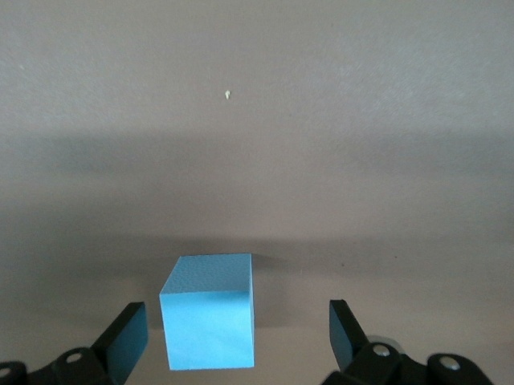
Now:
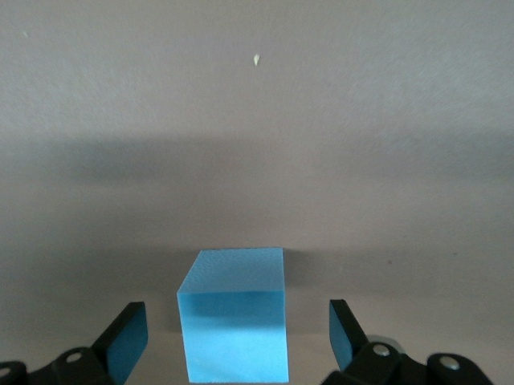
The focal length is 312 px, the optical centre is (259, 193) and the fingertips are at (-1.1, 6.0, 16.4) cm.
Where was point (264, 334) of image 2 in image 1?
[234, 328]
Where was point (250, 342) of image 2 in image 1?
[222, 335]
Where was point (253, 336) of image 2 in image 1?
[224, 329]
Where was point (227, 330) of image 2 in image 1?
[203, 325]
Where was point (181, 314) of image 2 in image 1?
[163, 312]
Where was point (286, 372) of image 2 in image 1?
[252, 358]
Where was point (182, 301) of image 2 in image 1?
[164, 302]
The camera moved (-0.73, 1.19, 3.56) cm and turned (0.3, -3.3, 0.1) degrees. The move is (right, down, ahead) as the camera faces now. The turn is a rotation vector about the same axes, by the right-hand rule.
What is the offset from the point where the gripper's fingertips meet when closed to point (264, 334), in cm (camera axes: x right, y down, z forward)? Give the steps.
Match in image 1: (234, 328)
Lens distortion: small
Corrected for the turn = (234, 328) rotated by (-0.3, 3.3, -0.1) degrees = (252, 330)
Shift in x = 252 − 264 = -12 px
Pixels from centre = 252 − 259 = -7 px
Depth = (focal length × move right − pixels from centre × move ahead) / shift = (312 × (-0.73) − (-7) × 3.56) / (-12) = (-227.76 − (-24.92)) / (-12) = -202.84 / (-12) = 16.9 cm
Right of the camera = (x − centre x) × depth / focal length = (264 − 259) × 16.9 / 312 = 0.3 cm
Down from the camera = (y − centre y) × depth / focal length = (334 − 193) × 16.9 / 312 = 7.6 cm
Offset = (right, down, depth) − fingertips = (0.3, 7.6, 16.9) − (-1.1, 6.0, 16.4) = (1.4, 1.6, 0.5) cm
Would closing now pinch that exact spot? no
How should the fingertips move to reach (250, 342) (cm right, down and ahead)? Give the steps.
Match in image 1: (222, 335)
Lens distortion: small
Corrected for the turn = (222, 335) rotated by (-0.3, 3.3, -0.1) degrees = (240, 336)
Shift in x = 240 − 250 = -10 px
Pixels from centre = 240 − 259 = -19 px
Depth = (focal length × move right − pixels from centre × move ahead) / shift = (312 × (-0.73) − (-19) × 3.56) / (-10) = (-227.76 − (-67.64)) / (-10) = -160.12 / (-10) = 16.0 cm
Right of the camera = (x − centre x) × depth / focal length = (250 − 259) × 16.0 / 312 = -0.5 cm
Down from the camera = (y − centre y) × depth / focal length = (342 − 193) × 16.0 / 312 = 7.6 cm
Offset = (right, down, depth) − fingertips = (-0.5, 7.6, 16.0) − (-1.1, 6.0, 16.4) = (0.6, 1.6, -0.4) cm
Would closing now pinch that exact spot? maybe
